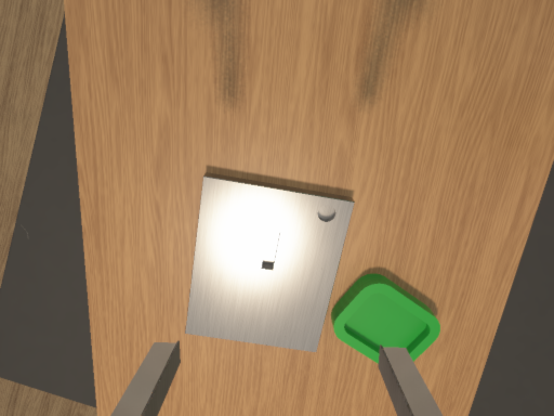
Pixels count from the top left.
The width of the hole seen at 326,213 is 0.5 in.
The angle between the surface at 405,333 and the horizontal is 0 deg.
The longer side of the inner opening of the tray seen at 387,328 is 2.5 in.
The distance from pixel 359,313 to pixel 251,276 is 3.9 in.
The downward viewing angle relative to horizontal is 72 deg.
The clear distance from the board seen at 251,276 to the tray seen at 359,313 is 0.3 in.
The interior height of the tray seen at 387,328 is 0.3 in.
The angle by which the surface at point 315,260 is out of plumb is 90 deg.
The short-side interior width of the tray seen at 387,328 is 1.8 in.
